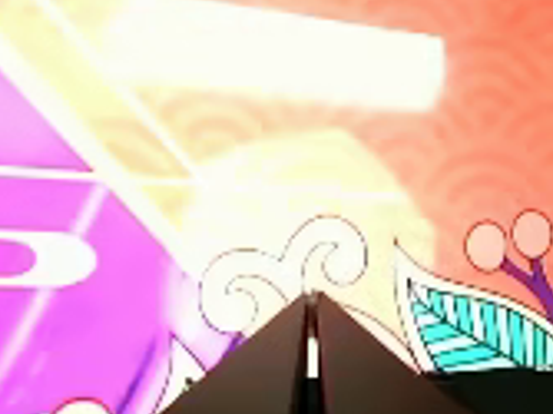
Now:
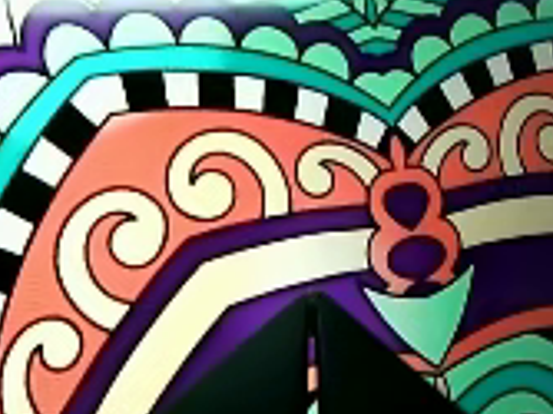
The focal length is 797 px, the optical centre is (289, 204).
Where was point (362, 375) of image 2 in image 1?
on the gripper
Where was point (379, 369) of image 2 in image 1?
on the gripper
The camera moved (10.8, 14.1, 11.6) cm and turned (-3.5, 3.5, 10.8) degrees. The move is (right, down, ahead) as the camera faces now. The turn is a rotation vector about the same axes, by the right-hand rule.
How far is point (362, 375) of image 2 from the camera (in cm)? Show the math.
Same point in image 1: it moves with the camera, so can't triangulate
Depth ~ 13.3 cm
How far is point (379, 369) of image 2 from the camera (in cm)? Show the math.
Same point in image 1: it moves with the camera, so can't triangulate
Depth ~ 13.3 cm
